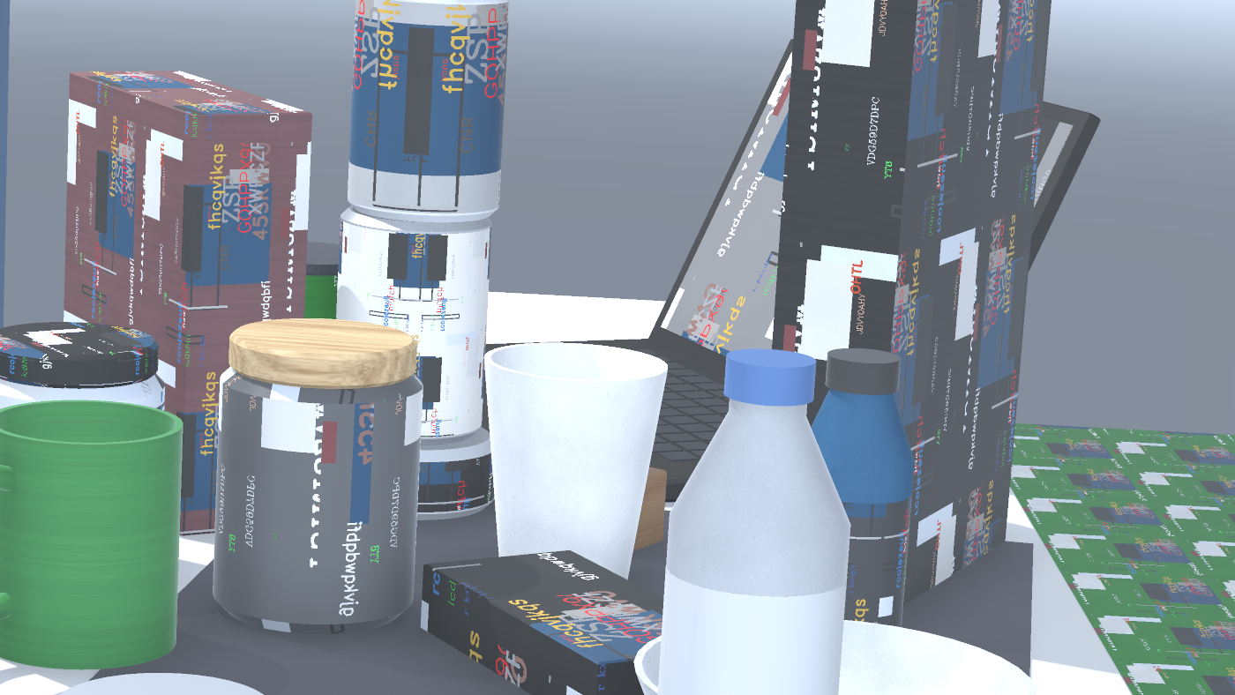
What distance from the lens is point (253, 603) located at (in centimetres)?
132.9

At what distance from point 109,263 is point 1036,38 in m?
0.460

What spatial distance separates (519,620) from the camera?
4.170 feet

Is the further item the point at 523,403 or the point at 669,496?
the point at 669,496

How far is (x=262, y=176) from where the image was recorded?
4.779ft

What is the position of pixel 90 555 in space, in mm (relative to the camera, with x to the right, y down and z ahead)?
(-211, 83, 1256)

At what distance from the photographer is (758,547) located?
1.028 m

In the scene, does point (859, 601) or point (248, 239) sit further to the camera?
point (248, 239)

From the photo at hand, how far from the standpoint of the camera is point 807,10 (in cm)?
135.6

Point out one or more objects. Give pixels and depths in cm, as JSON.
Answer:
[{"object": "cup", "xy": [572, 447], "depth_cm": 139.2}, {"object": "jar", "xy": [318, 475], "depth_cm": 131.2}]

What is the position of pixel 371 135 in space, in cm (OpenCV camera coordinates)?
(-11.7, -10.1, 150.3)

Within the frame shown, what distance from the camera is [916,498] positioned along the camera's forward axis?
142.0 centimetres

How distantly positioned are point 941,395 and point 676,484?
201mm

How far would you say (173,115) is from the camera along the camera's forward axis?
1.454 metres

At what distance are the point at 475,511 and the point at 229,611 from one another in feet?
0.734

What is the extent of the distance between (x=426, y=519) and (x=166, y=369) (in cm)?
14.9

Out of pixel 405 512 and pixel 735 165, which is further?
pixel 735 165

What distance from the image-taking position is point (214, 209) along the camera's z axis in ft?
4.749
